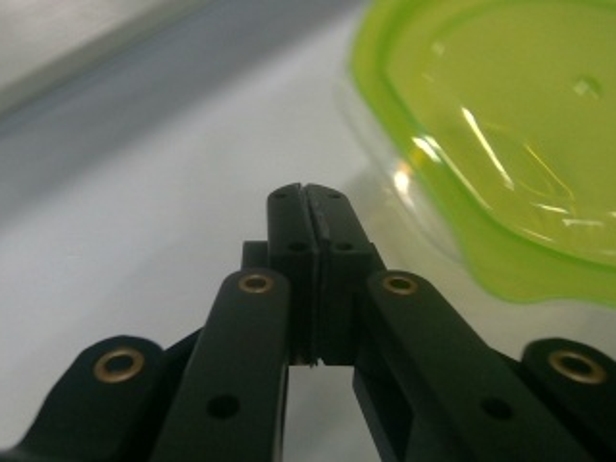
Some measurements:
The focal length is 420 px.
Find the difference in distance from the camera, pixel 524,154 versus pixel 572,278. Tell me briefly. Answer: Estimated 1.1 inches.
i need the depth for pixel 253,341
Tell me briefly. Answer: Close to 2.5 inches.
Pixel 572,278 to pixel 524,154, how far? Tell me briefly. Answer: Just about 2.0 inches.
Tell me how far into the scene pixel 295,110 sits, measured from the camera. Tell me briefly. Answer: Roughly 6.5 inches from the viewpoint.
Depth reading at pixel 52,256? Tell me briefly. Answer: 5.2 inches or so.
What's the depth of pixel 568,162 in this frame? Tell me briefly. Answer: Around 6.5 inches.
